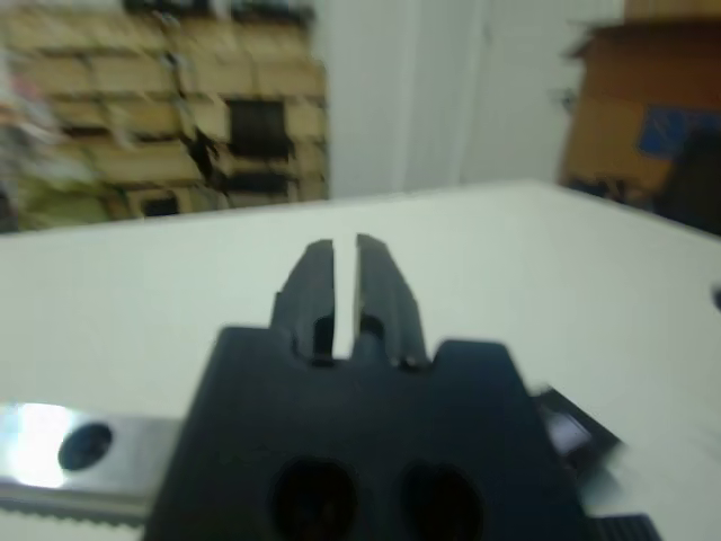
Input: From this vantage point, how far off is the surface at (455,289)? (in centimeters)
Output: 40 cm
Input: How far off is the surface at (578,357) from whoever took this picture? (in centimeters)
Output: 30 cm
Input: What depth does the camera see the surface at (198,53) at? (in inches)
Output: 81 in
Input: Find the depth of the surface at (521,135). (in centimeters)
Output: 215 cm
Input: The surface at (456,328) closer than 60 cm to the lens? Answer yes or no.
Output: yes
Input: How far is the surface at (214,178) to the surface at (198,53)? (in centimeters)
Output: 76 cm
